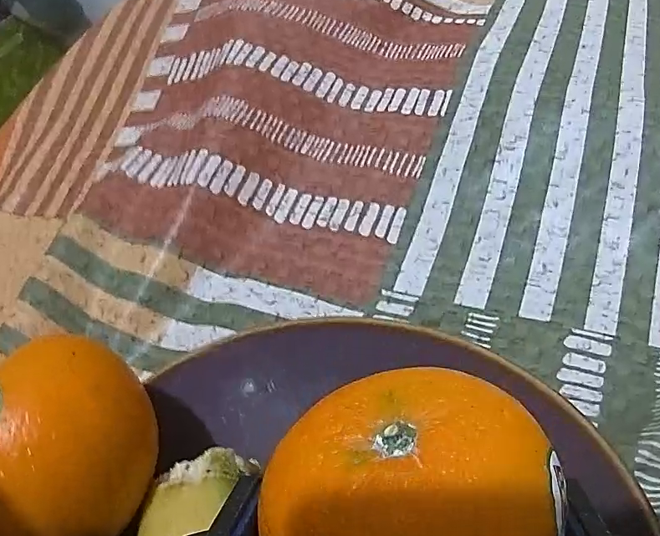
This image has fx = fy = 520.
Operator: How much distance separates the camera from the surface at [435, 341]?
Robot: 14 centimetres
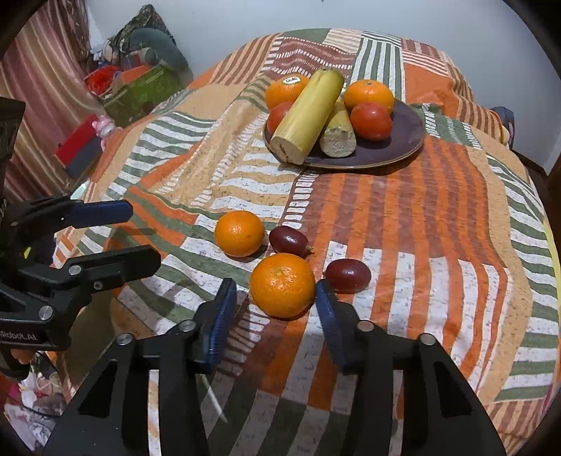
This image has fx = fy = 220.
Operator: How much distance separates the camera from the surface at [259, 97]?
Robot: 29 centimetres
